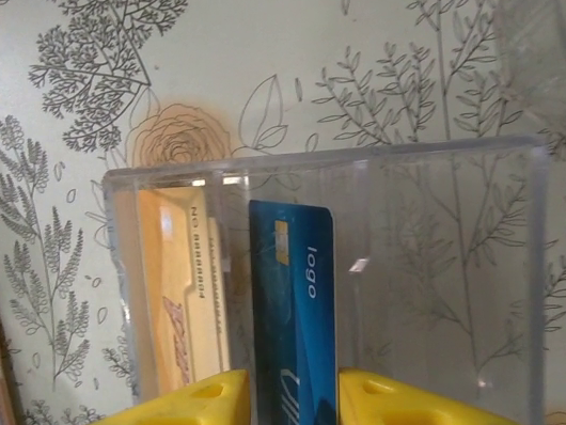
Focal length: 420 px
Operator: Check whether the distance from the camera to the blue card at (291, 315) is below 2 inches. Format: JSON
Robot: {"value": false}
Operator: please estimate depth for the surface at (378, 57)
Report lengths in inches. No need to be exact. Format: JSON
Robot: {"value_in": 6}
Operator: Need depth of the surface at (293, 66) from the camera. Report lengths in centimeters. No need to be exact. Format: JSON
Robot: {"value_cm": 14}
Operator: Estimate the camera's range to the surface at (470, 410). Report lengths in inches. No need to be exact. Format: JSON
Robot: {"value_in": 3}
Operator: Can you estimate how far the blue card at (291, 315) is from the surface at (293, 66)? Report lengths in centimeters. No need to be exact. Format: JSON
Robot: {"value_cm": 9}
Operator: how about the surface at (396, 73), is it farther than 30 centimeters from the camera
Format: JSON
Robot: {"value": false}
